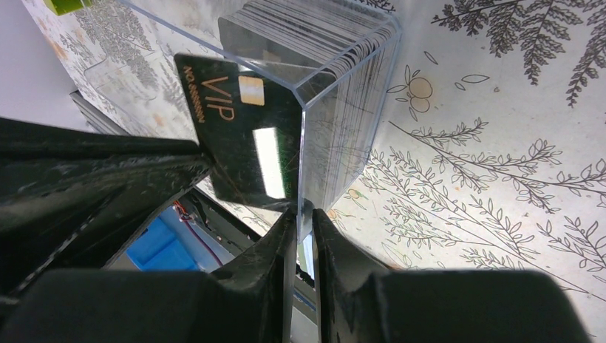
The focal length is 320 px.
pixel column 202, row 291 vs pixel column 476, row 118, which is further away

pixel column 476, row 118

If I'm looking through this camera, how far away is pixel column 43, row 161? (in cm) Roughly is fine. Digits only.

10

distance from camera to pixel column 490, row 59? (in cm) Roughly is fine. Digits only.

11

I need to know: is pixel column 488, row 300 nearer the camera than pixel column 307, row 174 is?

Yes.

